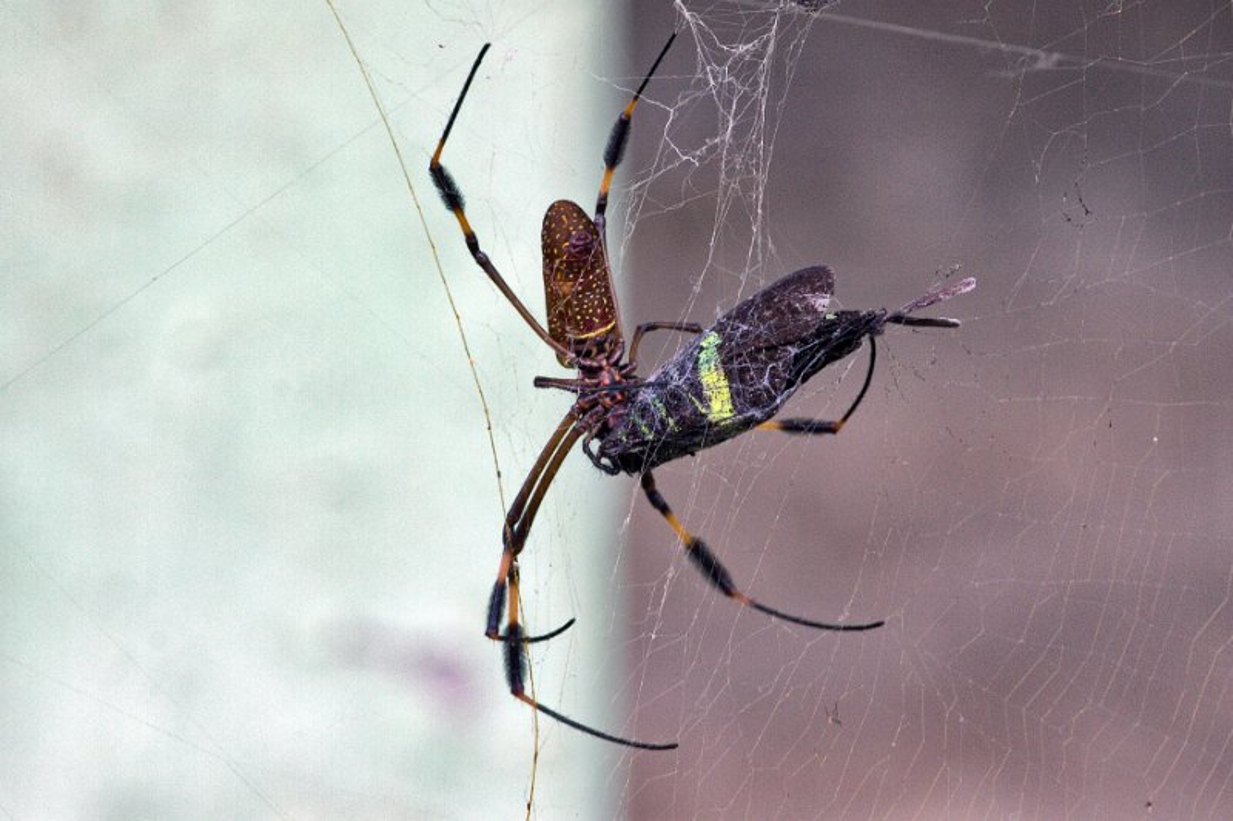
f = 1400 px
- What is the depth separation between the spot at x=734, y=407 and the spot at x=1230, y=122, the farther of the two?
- About 80 mm.
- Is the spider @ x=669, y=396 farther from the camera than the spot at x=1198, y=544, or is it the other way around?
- The spot at x=1198, y=544.
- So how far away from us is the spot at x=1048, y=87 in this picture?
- About 284 mm.
